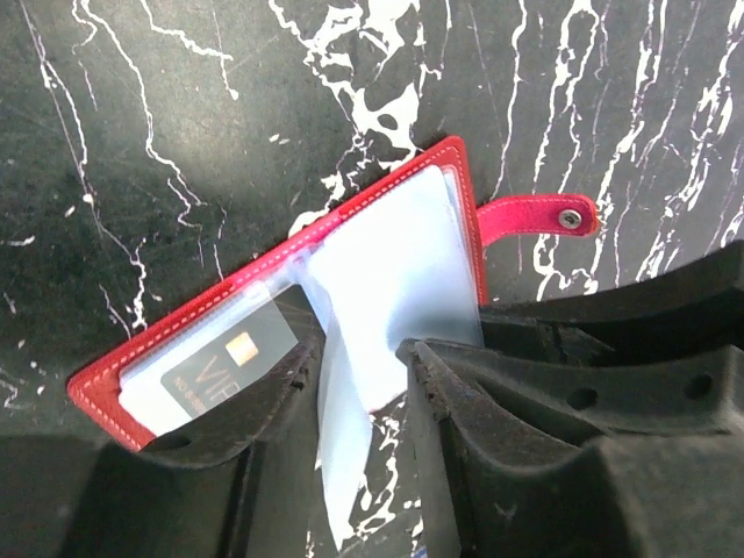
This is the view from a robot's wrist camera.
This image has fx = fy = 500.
Measured at the fingertips, my distance to the red card holder at <552, 214> is 11.9 cm.
